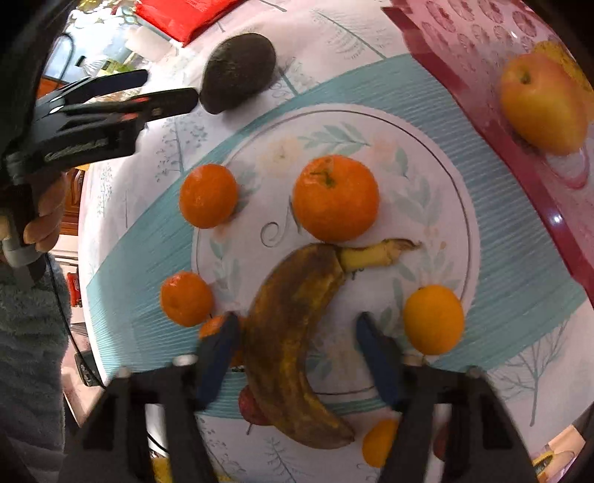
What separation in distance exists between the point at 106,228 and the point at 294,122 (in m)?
0.34

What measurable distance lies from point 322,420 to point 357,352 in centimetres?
4.6

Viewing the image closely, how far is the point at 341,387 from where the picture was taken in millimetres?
125

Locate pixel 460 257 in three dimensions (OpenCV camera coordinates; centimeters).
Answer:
(9.0, 0.1, 10.2)

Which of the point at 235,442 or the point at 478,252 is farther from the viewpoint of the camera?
the point at 235,442

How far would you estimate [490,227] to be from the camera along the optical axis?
0.09 meters

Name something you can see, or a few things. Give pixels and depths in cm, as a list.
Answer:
- browned banana [293,334]: 10.3 cm
- large orange [336,197]: 9.8 cm

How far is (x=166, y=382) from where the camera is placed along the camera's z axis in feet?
0.18

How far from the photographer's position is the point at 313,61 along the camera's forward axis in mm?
141

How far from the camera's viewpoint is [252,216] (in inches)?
6.09

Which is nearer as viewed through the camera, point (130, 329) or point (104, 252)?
point (130, 329)

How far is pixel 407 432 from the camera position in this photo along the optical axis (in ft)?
0.13

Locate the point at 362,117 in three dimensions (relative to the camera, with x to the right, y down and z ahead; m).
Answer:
(0.043, -0.091, 0.126)

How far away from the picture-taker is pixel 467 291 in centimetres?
9.9

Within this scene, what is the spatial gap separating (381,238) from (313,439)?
126 millimetres

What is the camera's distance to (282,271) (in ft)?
0.36

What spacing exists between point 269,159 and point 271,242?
2.36 inches

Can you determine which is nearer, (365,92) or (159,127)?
(365,92)
